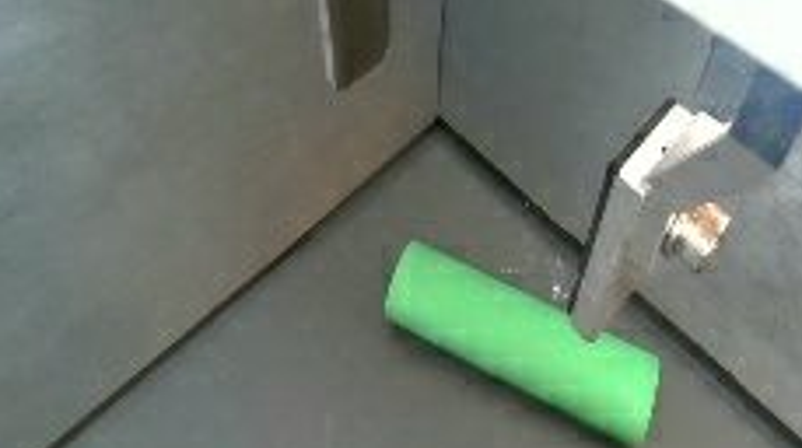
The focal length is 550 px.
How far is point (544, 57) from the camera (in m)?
0.371
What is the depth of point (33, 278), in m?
0.284
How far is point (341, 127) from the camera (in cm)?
37.0
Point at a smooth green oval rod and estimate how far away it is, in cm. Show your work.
Pixel: (607, 383)
Endpoints: (392, 276), (652, 406)
Size in the image = √((652 - 392)² + (406 - 276)²) = 291 px
Actual size ≈ 14.9 cm
Depth = focal length · actual size / size in the image = 550 · 14.9 / 291 = 28.2 cm
